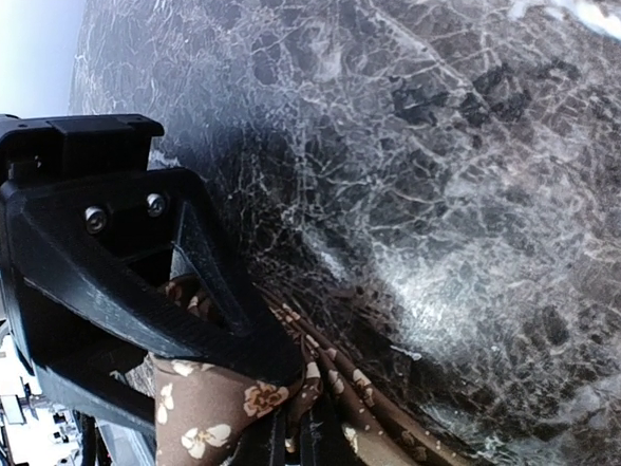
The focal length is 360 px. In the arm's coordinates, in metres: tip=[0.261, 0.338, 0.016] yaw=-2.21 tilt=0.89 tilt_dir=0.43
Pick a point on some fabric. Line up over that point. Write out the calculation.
Fabric: pixel (208, 403)
Where the gripper would land: (292, 396)
Error right in the picture ≈ 0.006 m, after correcting for the viewing angle (in raw pixels, the point is left of the landing spot)
Error up in the picture ≈ 0.013 m
Picture right, in the arm's axes = (cos(yaw), sin(yaw)) = (cos(-2.21), sin(-2.21)) = (-0.597, -0.803)
Picture up, in the arm's axes = (-sin(yaw), cos(yaw)) = (0.803, -0.597)
Move = error right * picture right + error up * picture up = 0.006 * (-0.597, -0.803) + 0.013 * (0.803, -0.597) = (0.007, -0.013) m
New position = tip + move = (0.261, 0.338) + (0.007, -0.013) = (0.268, 0.325) m
Distance to move = sqrt(0.007^2 + (-0.013)^2) = 0.015 m
Lined up before moving (within 0.02 m)? 0.015 < 0.02, so yes
